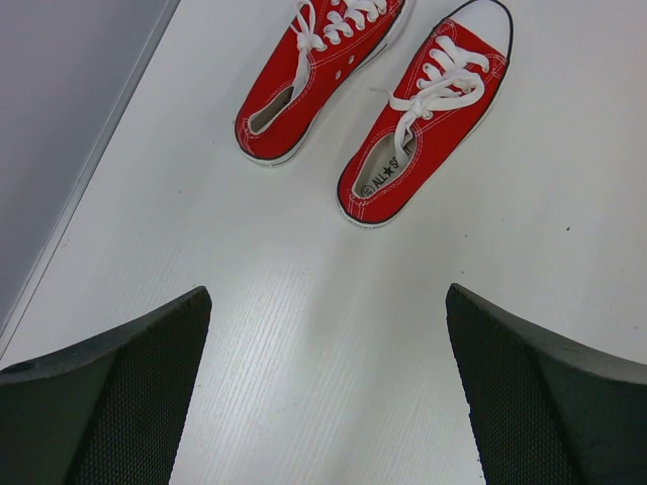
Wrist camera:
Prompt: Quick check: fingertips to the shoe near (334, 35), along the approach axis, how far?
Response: 27 cm

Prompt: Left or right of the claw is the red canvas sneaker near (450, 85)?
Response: Right

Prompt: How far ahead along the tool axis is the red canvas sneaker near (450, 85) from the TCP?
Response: 24 cm

